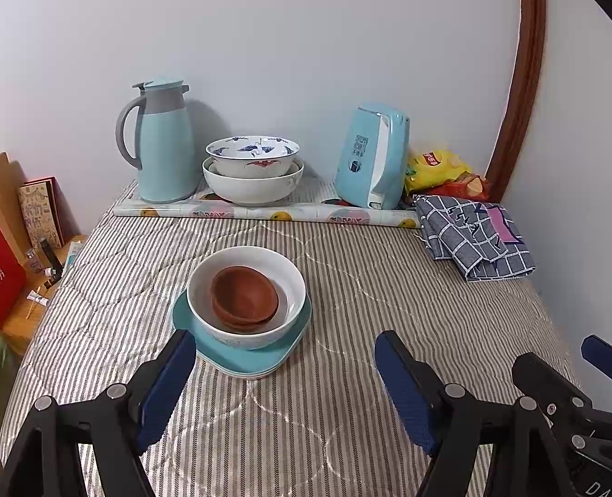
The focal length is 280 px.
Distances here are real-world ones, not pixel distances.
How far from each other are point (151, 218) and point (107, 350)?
0.276 meters

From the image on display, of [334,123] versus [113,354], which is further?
[334,123]

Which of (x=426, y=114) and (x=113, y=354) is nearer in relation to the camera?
(x=113, y=354)

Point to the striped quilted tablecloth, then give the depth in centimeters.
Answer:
(335, 444), 22.9 centimeters

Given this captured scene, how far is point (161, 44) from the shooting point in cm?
42.0

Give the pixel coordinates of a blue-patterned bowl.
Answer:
(252,155)

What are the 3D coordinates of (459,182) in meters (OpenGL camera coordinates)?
(0.350, 0.151, -0.558)

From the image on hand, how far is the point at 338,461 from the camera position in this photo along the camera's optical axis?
21.4 cm

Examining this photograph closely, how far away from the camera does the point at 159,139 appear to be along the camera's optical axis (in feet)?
1.413

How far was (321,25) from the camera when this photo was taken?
1.479 ft

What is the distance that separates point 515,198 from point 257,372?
798 millimetres

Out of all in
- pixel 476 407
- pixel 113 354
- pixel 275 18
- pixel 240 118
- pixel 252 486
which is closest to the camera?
pixel 476 407

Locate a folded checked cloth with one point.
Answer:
(475, 242)

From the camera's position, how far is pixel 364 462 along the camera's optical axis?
215mm

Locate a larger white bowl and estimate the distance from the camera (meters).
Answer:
(254, 184), 0.450 meters

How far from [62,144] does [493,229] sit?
104.9 cm

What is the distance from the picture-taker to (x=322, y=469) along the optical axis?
8.14 inches

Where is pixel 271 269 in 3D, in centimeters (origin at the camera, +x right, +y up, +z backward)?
(-3.9, -2.5, -31.9)

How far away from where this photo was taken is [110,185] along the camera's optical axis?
1.947 ft

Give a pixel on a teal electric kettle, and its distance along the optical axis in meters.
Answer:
[374, 156], 0.494 meters

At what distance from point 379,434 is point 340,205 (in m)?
0.404

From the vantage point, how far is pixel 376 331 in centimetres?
34.7

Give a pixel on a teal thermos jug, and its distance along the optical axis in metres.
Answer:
(161, 143), 0.438 metres
